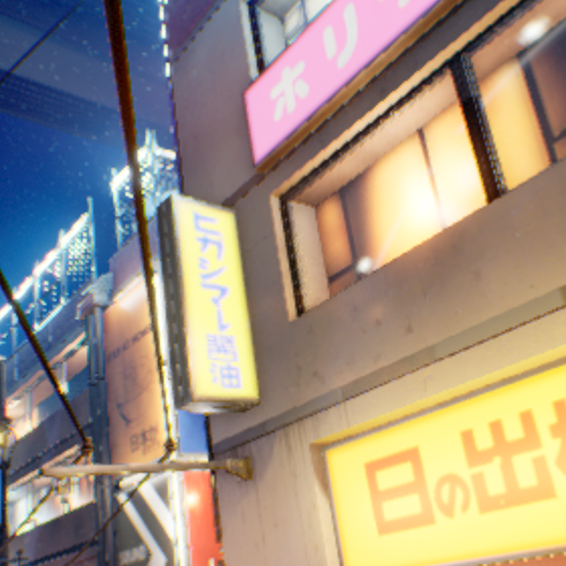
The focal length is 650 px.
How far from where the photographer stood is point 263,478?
717cm

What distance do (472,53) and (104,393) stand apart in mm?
13183

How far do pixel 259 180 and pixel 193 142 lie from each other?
6.30 ft

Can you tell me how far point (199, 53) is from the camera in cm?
986

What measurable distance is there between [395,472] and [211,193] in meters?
4.76

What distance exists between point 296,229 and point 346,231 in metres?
0.65

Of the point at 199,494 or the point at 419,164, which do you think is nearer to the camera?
the point at 419,164

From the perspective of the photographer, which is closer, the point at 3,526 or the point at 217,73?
the point at 217,73

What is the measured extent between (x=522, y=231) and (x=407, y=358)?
5.06ft

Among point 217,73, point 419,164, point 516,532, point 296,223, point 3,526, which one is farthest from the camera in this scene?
point 3,526

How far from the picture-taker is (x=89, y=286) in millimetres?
19055

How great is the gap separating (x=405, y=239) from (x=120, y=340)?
11.1m

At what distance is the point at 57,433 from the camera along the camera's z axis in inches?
764

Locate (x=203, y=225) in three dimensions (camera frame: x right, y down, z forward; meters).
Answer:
(-0.90, -0.65, 8.03)

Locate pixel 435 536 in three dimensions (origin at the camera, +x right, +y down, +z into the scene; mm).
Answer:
(1341, 2220, 5338)

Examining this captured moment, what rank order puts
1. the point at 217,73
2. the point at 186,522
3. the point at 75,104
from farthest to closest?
the point at 75,104, the point at 186,522, the point at 217,73

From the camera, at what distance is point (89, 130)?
1338 inches

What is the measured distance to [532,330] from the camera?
480 cm

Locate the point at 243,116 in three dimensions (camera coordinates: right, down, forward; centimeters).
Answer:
(-44, -209, 865)

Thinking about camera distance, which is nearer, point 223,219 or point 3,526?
point 223,219

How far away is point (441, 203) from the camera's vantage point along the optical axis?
258 inches

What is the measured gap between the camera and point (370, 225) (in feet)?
24.1

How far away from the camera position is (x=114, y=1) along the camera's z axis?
5.42 feet
